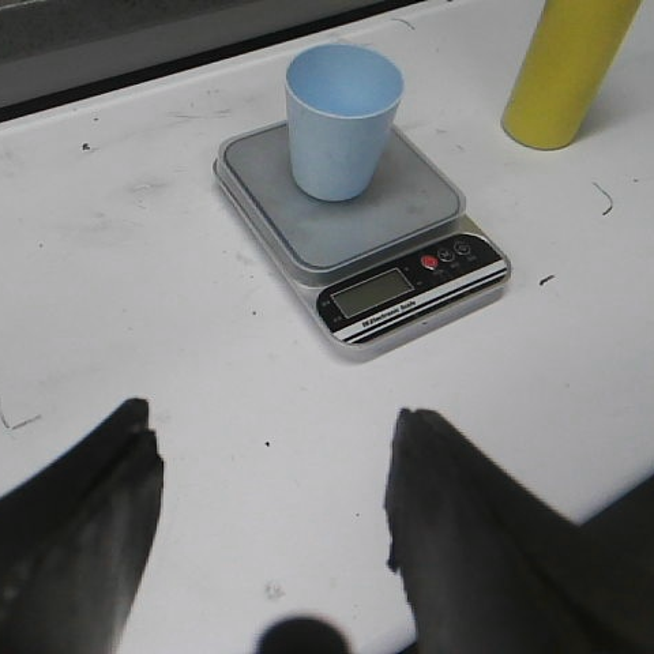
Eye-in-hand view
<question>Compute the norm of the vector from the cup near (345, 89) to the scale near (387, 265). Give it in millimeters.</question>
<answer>They're about 123 mm apart.</answer>
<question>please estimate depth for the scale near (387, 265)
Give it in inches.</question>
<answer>18.0 in from the camera.</answer>
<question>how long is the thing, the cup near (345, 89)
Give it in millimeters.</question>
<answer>Roughly 100 mm.</answer>
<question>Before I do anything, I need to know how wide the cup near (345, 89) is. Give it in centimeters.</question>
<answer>6.5 cm</answer>
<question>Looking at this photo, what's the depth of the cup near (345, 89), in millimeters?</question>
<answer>Roughly 455 mm.</answer>
